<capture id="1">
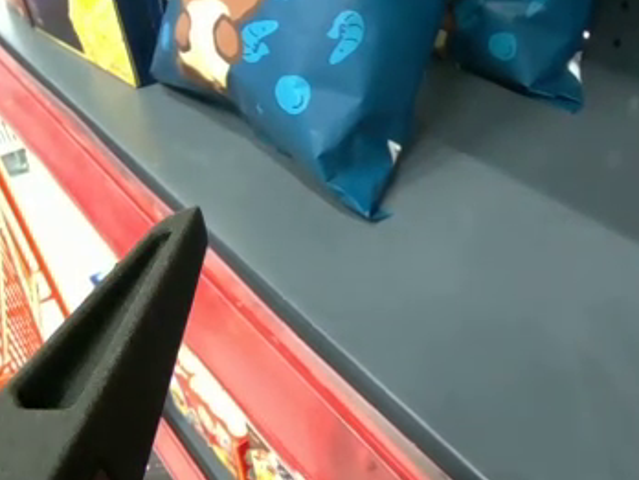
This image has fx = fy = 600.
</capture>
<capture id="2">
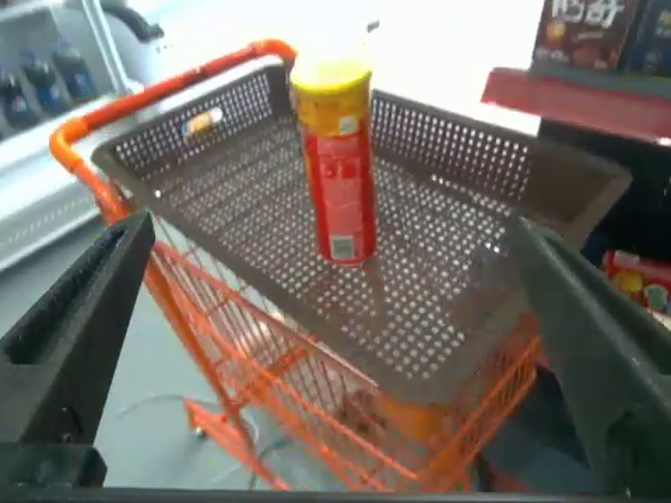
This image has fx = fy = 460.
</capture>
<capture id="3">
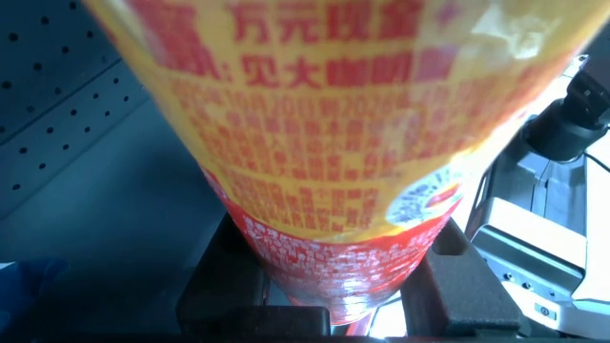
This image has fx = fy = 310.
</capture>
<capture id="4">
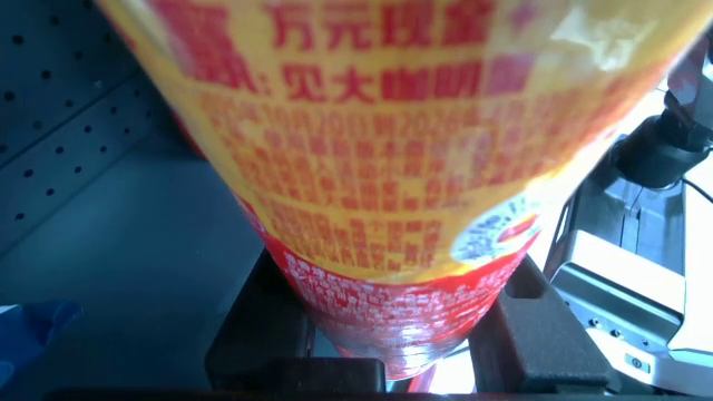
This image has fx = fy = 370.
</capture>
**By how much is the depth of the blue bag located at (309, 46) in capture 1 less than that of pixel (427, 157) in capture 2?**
36.1 centimeters

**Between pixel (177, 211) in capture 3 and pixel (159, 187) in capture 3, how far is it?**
About 3.2 centimeters

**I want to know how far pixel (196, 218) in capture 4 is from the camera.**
About 29.6 centimeters

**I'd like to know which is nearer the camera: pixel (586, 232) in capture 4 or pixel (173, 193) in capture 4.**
Pixel (173, 193) in capture 4

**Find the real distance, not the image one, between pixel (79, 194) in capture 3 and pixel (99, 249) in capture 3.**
About 5.6 centimeters

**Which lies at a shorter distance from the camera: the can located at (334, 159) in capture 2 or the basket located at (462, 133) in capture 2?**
The can

